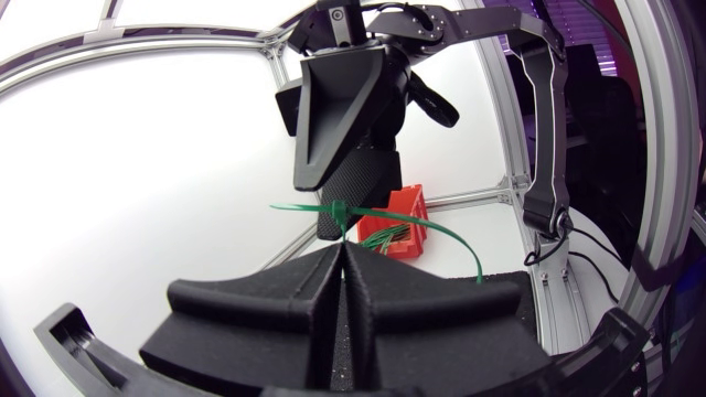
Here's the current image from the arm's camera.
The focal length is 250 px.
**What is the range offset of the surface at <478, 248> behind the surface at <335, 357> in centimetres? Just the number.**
16.9

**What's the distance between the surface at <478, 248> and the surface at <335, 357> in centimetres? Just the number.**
39.4

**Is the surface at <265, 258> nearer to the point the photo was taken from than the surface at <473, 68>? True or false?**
false

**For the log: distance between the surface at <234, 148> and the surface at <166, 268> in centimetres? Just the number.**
41.2

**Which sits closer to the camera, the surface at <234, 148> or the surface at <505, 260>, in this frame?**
surface at <505, 260>

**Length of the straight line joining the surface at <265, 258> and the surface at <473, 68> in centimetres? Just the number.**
86.9

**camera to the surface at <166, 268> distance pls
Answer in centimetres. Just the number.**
47.3

